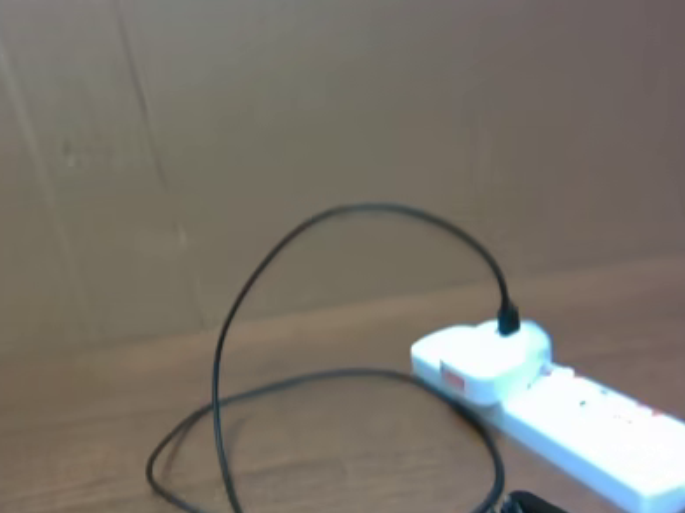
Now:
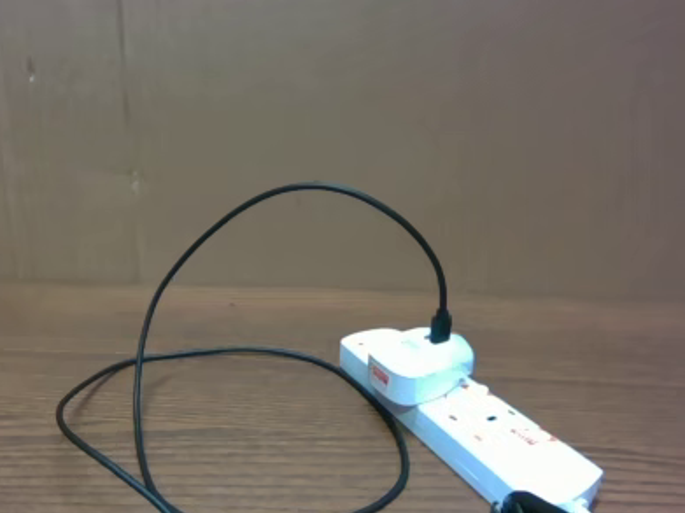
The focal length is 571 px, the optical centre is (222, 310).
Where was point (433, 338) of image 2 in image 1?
[503, 331]
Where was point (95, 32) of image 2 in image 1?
[118, 105]
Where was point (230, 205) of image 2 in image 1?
[276, 236]
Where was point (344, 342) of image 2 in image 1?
[414, 349]
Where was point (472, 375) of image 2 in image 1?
[553, 360]
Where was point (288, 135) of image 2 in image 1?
[318, 158]
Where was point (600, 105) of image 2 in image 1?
[635, 54]
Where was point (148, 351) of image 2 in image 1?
[222, 392]
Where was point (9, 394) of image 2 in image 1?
[102, 459]
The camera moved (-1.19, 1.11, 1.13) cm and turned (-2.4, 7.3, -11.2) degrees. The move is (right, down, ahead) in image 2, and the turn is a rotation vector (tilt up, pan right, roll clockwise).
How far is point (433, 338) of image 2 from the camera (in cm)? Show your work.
Match in image 1: (503, 331)
Lens distortion: small
With the camera's turn undone = (503, 331) rotated by (2.4, -7.3, 11.2) degrees = (411, 351)
Disparity in x = 411 - 433 = -22 px
Pixels from centre = 411 - 222 = 189 px
Depth = (focal length * move right - pixels from centre * move ahead) / disparity = (571 * (-1.19) - 189 * 1.13) / (-22) = (-679.49 - 213.57) / (-22) = -893.06 / (-22) = 40.6 cm
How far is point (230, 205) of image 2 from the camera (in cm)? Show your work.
Match in image 1: (276, 236)
Lens distortion: small
With the camera's turn undone = (276, 236) rotated by (2.4, -7.3, 11.2) degrees = (219, 217)
Disparity in y = 217 - 205 = 12 px
Pixels from centre = 217 - 310 = -93 px
Depth = (focal length * move down - pixels from centre * move ahead) / disparity = (571 * 1.11 - (-93) * 1.13) / 12 = (633.81 - (-105.09)) / 12 = 738.9 / 12 = 61.6 cm
